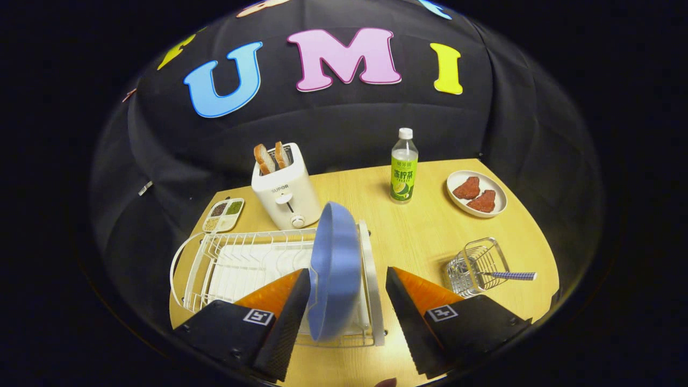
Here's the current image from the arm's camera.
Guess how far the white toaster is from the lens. 324 mm.
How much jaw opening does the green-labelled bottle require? 58 mm.
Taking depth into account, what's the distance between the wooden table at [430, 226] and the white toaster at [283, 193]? 329 mm.
